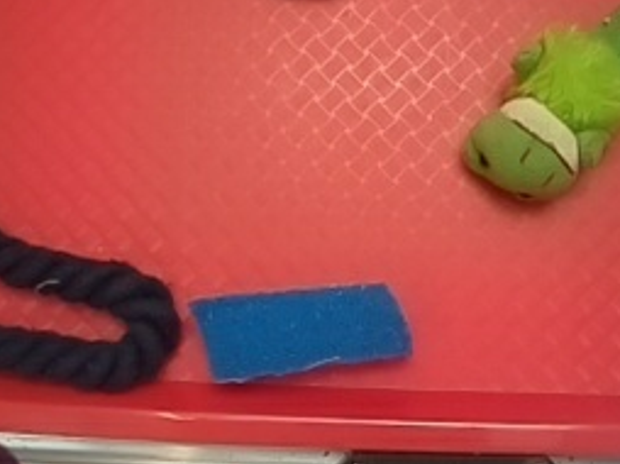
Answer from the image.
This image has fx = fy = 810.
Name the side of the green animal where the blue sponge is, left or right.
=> left
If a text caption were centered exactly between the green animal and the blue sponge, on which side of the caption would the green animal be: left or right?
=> right
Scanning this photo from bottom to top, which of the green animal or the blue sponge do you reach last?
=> the green animal
